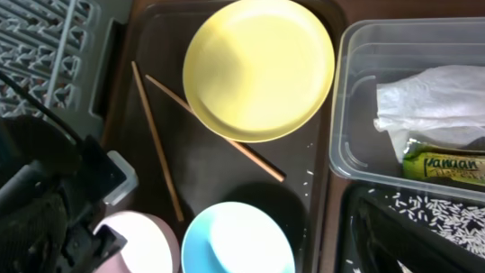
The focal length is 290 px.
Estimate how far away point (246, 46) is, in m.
0.381
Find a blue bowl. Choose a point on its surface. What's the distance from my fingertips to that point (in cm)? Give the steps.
Where the fingertips would meet: pixel (204, 221), depth: about 9.5 cm
Blue bowl: pixel (235, 245), depth: about 34.0 cm
Ahead = object depth - fingertip depth = 34.0 - 9.5 = 24.5 cm
Right of the fingertips: about 3.5 cm
Down from the fingertips: about 11.9 cm
Straight-line distance = sqrt(ahead^2 + right^2 + down^2) = sqrt(24.5^2 + 3.5^2 + 11.9^2) = 27.5 cm
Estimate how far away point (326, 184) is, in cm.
32.0
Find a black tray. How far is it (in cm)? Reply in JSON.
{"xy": [217, 175], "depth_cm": 36.8}
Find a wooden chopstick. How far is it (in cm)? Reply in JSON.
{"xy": [278, 175], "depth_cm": 33.9}
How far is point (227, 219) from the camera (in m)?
0.336
